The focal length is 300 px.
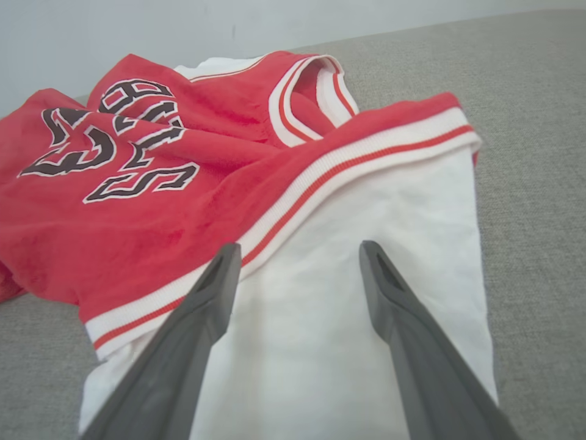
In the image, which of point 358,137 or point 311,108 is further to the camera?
point 311,108

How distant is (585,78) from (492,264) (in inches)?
7.13

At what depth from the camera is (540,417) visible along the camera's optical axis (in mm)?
82

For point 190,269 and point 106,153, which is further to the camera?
point 106,153

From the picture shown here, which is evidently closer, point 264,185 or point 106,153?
point 264,185

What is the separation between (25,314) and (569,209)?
26.2 cm

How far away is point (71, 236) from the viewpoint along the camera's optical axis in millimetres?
146

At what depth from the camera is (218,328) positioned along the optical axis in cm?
8.6

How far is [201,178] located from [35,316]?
107mm

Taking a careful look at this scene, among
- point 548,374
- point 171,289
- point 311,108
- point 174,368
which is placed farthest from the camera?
point 311,108

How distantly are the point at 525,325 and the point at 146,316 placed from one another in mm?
145

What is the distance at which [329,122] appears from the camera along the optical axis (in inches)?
7.44

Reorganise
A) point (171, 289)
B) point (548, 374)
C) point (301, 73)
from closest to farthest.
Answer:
point (548, 374) → point (171, 289) → point (301, 73)

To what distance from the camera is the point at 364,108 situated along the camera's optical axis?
0.679 feet

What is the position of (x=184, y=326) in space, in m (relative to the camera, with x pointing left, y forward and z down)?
(0.027, 0.074, 0.027)

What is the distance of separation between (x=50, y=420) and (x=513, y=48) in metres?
0.377

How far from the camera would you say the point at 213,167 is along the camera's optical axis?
18.0cm

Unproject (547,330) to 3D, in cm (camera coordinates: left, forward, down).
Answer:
(-9.1, 9.7, 3.9)

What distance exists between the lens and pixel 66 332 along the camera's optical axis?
13.6cm

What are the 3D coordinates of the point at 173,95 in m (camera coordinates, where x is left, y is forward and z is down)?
(0.082, 0.219, -0.086)

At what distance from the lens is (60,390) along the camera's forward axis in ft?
0.395

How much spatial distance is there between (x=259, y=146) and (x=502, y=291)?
13.5 centimetres

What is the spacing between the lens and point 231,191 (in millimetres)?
142
